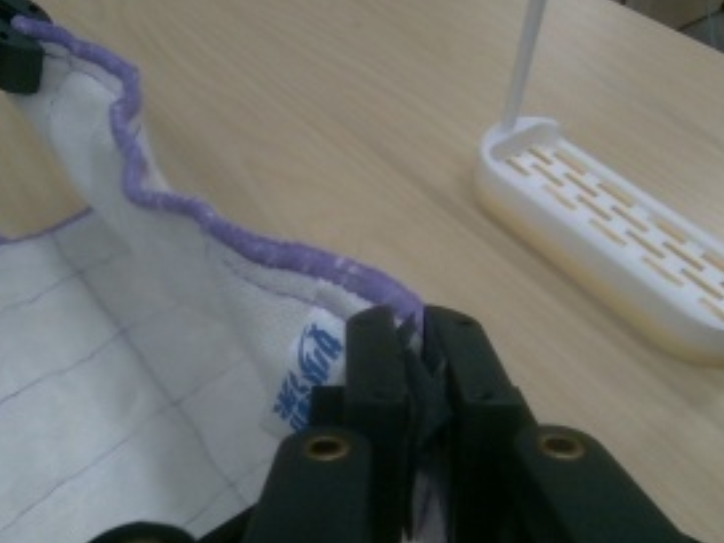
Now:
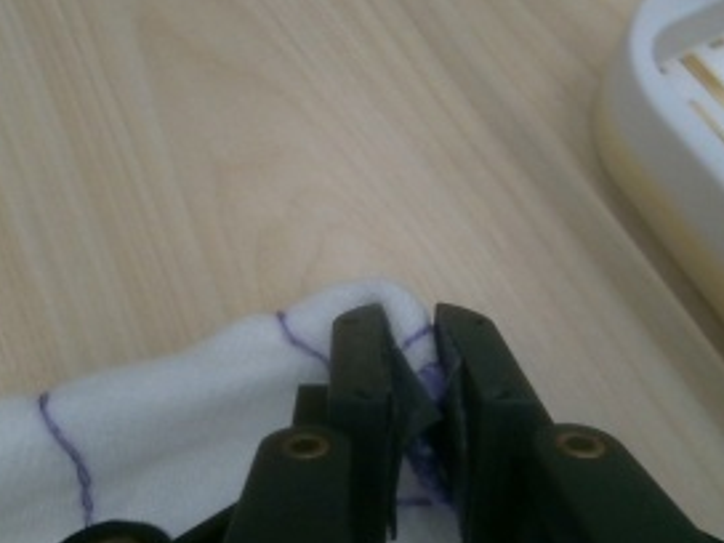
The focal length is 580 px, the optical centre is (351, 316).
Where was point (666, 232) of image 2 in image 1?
[512, 225]
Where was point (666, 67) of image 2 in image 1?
[500, 164]
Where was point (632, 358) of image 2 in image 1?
[509, 275]
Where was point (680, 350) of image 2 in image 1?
[529, 270]
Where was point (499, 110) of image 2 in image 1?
[429, 189]
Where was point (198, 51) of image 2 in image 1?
[279, 174]
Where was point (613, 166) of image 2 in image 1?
[485, 204]
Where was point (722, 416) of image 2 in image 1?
[552, 292]
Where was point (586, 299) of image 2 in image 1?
[484, 256]
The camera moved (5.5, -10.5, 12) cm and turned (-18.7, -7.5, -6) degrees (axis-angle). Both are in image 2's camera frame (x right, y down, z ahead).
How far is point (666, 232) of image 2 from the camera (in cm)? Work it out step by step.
Same point in image 1: (512, 225)
Lens distortion: small
Without the rotation = (512, 225) rotated by (18.7, 7.5, 6) degrees = (643, 28)
Shift in y = 28 − 232 = -204 px
Pixels from centre = 28 − 316 = -288 px
Depth = (focal length × move down − pixels from centre × move ahead) / shift = (580 × (-10.5) − (-288) × 12) / (-204) = (-6090 − (-3456)) / (-204) = -2634 / (-204) = 12.9 cm
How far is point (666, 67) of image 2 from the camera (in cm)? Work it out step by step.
Same point in image 1: (500, 164)
Lens distortion: small
Without the rotation = (500, 164) rotated by (18.7, 7.5, 6) degrees = (646, -55)
Shift in y = -55 − 67 = -122 px
Pixels from centre = -55 − 316 = -371 px
Depth = (focal length × move down − pixels from centre × move ahead) / shift = (580 × (-10.5) − (-371) × 12) / (-122) = (-6090 − (-4452)) / (-122) = -1638 / (-122) = 13.4 cm
